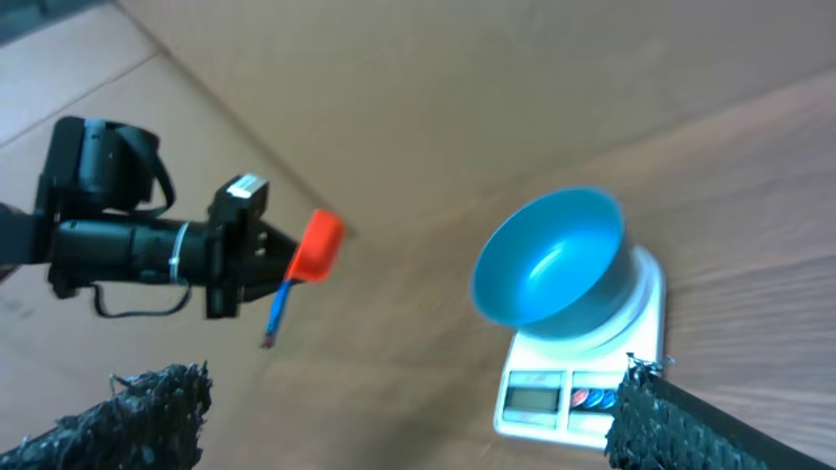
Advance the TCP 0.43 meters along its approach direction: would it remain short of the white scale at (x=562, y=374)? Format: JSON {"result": false}
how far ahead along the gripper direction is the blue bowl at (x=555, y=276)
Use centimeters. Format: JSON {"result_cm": 33.4}
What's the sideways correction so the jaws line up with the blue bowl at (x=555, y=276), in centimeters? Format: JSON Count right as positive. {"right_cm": 15.3}
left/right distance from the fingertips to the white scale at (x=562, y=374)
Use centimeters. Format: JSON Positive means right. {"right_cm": 13.9}
